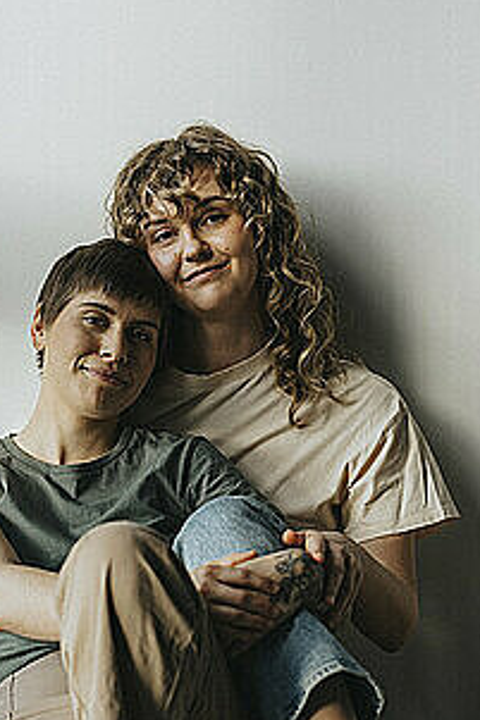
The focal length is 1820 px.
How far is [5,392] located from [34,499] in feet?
1.27

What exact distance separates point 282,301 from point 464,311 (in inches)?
11.4

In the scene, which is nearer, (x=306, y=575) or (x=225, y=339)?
(x=306, y=575)

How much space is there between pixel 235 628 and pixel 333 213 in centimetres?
82

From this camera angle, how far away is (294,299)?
248 centimetres

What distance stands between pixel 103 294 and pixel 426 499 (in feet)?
1.77

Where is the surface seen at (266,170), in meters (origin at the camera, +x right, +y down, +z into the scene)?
(0.03, -0.25, 2.46)

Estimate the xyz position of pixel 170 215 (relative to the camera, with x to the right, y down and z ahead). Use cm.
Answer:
(-9, -19, 241)

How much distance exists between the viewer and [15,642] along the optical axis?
7.12 ft

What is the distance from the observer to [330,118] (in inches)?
101

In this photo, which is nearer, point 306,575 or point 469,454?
point 306,575

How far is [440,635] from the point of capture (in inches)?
103

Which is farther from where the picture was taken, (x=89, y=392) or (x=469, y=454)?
(x=469, y=454)

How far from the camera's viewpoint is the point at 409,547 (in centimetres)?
244

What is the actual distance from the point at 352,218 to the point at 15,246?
48 centimetres

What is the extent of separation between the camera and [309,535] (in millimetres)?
2087

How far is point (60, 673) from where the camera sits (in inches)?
81.4

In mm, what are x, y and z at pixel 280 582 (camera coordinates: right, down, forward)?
(44, 241, 1966)

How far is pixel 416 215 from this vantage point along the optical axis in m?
2.59

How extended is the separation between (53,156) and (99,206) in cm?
10

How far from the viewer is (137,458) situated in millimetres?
2267
